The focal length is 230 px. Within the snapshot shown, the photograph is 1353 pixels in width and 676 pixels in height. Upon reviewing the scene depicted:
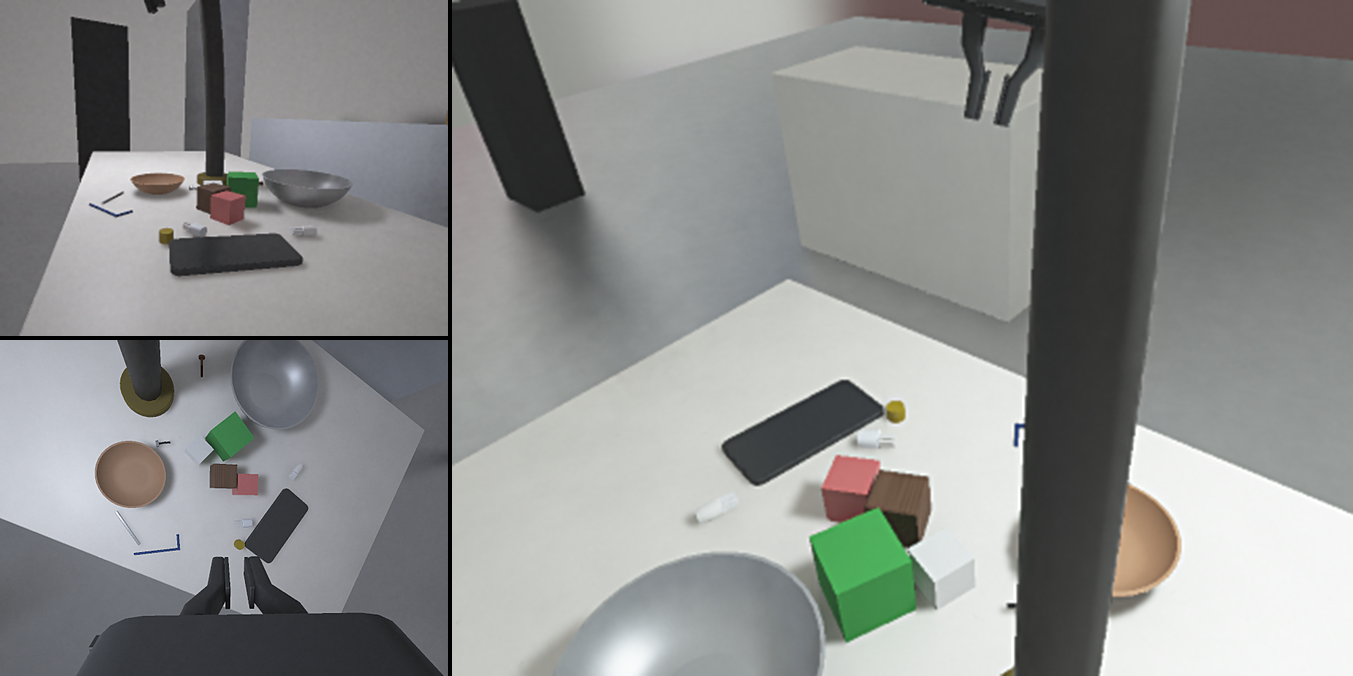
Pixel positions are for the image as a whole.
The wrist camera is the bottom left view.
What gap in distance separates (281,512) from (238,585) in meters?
0.176

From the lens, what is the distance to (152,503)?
437mm

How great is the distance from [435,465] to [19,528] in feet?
7.387

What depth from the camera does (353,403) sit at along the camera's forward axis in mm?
527

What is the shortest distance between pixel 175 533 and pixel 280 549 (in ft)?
0.730

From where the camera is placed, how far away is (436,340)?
1.753ft

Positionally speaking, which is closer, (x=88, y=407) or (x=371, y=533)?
(x=88, y=407)

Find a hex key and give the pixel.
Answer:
(163, 550)

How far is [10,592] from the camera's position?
96.6cm

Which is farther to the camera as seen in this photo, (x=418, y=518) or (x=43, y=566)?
(x=418, y=518)

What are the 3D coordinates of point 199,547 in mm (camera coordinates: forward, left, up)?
(464, 48, -78)

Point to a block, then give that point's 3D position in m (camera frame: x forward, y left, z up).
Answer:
(222,476), at (0.422, 0.002, 0.057)

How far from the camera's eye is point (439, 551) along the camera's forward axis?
152.4 cm

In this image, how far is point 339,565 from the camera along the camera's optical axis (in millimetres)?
546

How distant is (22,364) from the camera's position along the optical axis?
1.233 feet

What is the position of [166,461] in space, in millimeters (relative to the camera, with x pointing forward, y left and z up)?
(438, 108, 88)

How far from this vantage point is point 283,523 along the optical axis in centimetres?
49.6

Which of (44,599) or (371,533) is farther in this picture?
(44,599)

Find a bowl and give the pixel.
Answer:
(130, 474)

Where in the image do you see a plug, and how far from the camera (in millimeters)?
(244, 523), 468 millimeters

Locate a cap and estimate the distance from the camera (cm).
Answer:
[239, 544], 46.8 cm

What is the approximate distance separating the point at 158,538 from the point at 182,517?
2.34 inches
